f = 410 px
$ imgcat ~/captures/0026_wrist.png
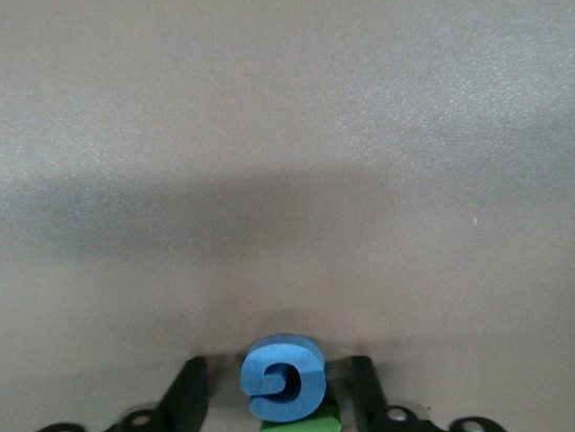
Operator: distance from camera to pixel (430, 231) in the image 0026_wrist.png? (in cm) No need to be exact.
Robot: 14cm
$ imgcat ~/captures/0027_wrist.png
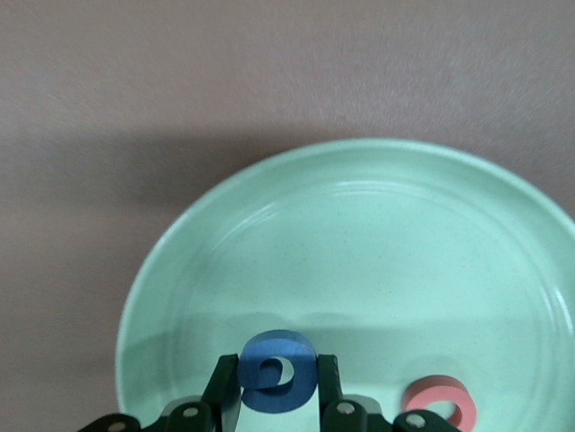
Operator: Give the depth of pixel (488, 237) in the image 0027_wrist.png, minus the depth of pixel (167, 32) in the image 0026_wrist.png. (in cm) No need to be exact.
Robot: 2cm
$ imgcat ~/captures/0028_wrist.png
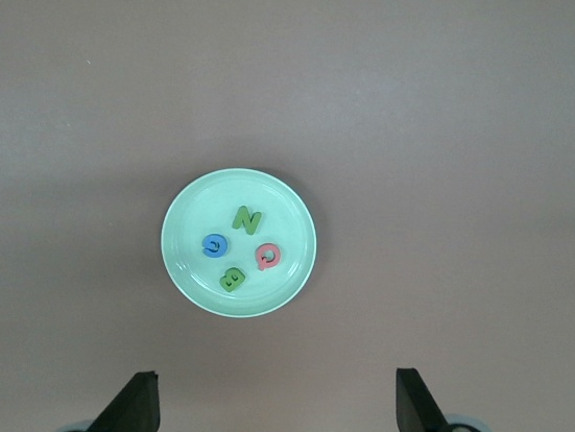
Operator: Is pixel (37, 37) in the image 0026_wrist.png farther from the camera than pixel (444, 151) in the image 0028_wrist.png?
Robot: nope
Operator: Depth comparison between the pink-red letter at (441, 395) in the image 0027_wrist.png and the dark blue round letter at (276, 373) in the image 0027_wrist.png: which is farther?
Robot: the pink-red letter
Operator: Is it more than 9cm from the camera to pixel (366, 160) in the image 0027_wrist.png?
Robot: yep
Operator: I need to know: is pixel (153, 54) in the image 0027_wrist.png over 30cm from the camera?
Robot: nope
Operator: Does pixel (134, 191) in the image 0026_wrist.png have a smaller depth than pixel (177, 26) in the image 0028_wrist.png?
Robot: yep
